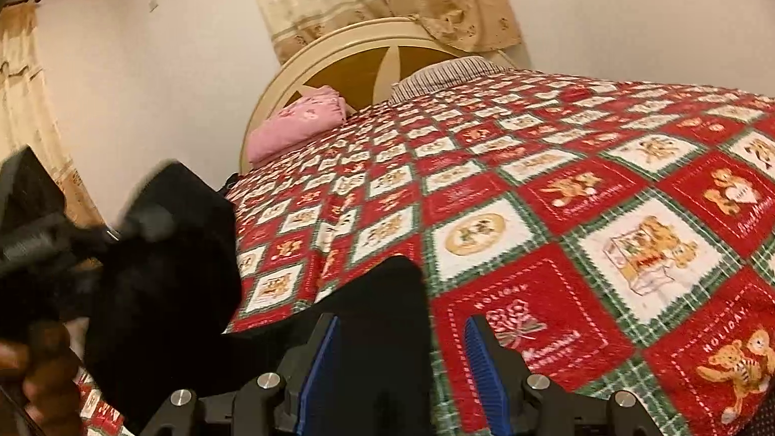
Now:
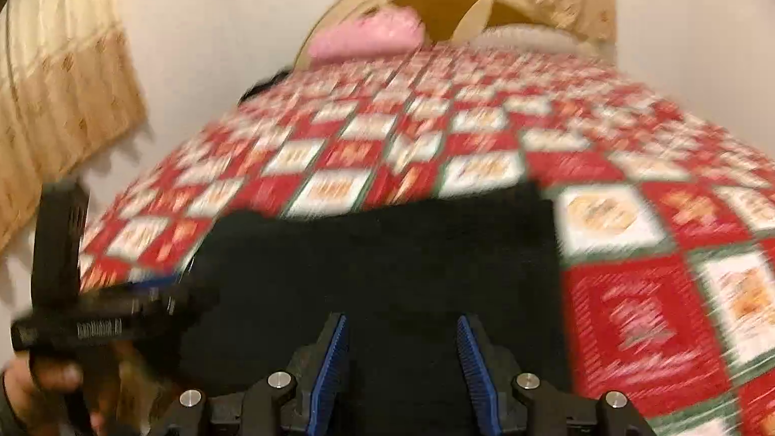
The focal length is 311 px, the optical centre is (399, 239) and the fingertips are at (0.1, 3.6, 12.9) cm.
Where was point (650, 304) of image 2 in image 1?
[520, 302]
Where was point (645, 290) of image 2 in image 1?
[514, 290]
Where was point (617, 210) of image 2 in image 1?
[491, 224]
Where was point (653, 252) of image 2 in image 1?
[524, 250]
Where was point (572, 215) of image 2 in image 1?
[448, 246]
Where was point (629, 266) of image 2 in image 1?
[498, 273]
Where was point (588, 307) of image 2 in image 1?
[455, 328]
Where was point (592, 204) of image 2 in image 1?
[467, 228]
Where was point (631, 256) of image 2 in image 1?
[500, 263]
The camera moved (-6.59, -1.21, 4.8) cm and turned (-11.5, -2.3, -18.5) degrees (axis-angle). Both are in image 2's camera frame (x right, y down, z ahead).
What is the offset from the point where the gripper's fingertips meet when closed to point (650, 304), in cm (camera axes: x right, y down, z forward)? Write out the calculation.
Same point in image 1: (520, 302)
Lens distortion: too large to triangulate
Estimated depth ≈ 12.2 cm
Right of the camera ≈ 13.4 cm
Down from the camera ≈ 3.5 cm
Offset = (right, down, depth) - fingertips = (13.4, 3.5, 12.2) - (0.1, 3.6, 12.9) = (13.3, -0.1, -0.7) cm
Would closing now pinch that exact spot? no
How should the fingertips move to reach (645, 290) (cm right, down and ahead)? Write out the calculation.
Same point in image 1: (514, 290)
Lens distortion: too large to triangulate
Estimated depth ≈ 12.9 cm
Right of the camera ≈ 13.5 cm
Down from the camera ≈ 2.8 cm
Offset = (right, down, depth) - fingertips = (13.5, 2.8, 12.9) - (0.1, 3.6, 12.9) = (13.4, -0.8, 0.0) cm
Would closing now pinch that exact spot? no
